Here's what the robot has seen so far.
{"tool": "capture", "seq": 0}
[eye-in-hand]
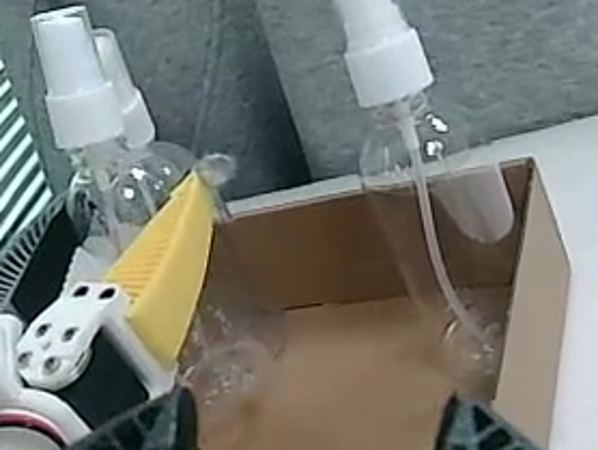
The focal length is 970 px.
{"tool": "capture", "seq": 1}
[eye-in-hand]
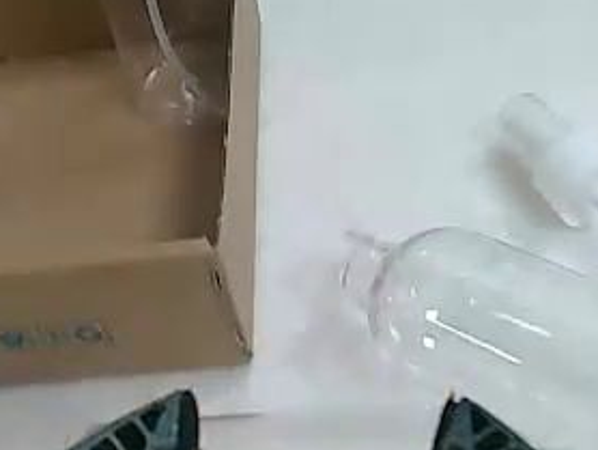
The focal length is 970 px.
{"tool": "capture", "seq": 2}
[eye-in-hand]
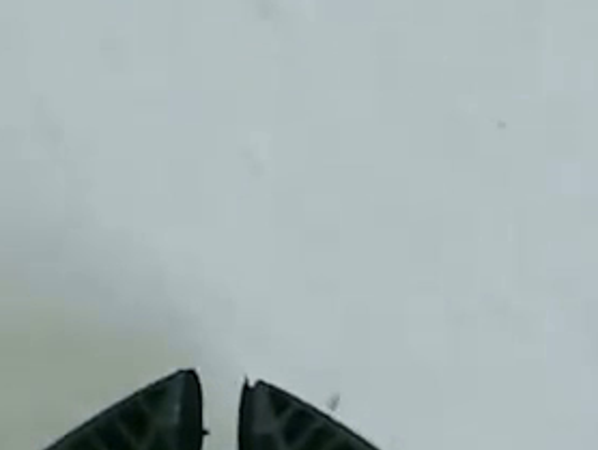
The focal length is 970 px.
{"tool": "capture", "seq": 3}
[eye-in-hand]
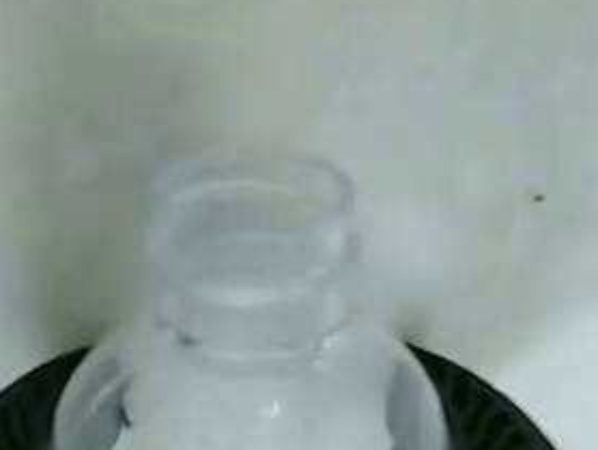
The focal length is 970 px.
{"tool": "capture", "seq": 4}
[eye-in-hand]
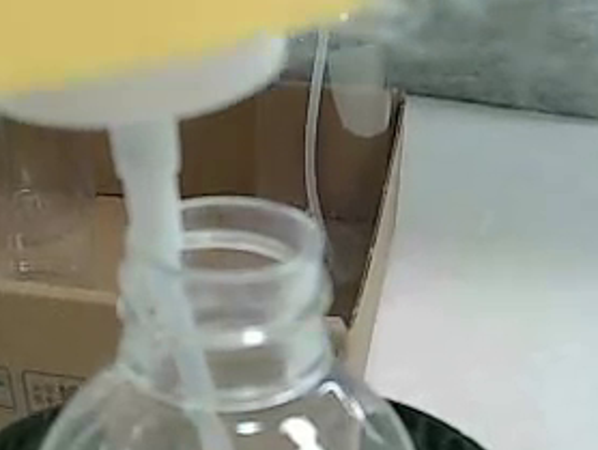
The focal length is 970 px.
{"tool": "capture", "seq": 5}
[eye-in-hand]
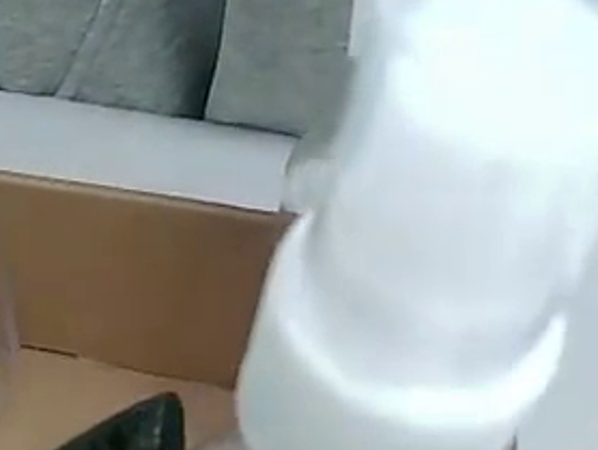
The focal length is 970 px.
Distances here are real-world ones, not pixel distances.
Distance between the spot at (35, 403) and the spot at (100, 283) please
4.0 centimeters
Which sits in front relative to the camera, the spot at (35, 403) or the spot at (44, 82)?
the spot at (35, 403)
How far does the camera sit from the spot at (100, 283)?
29.1 centimeters
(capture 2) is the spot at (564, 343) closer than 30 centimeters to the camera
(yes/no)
yes
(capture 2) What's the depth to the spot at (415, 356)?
16.0 centimeters
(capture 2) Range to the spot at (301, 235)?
15.6 centimeters
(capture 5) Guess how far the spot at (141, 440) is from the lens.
11.4 centimeters
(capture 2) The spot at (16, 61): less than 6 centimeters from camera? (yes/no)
no
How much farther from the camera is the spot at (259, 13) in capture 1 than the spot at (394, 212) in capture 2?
22.8 centimeters
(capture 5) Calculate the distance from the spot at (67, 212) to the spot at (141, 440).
18.2 centimeters
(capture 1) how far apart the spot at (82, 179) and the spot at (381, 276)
12.4 centimeters
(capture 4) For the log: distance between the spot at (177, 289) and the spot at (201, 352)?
0.8 centimeters
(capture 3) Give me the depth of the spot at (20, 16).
11.8 centimeters
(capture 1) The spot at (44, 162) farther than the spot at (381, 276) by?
6.3 centimeters
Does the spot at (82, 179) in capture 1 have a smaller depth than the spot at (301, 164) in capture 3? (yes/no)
no
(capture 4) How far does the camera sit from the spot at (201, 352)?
10.3 centimeters
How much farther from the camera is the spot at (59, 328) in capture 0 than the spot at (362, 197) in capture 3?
13.2 centimeters
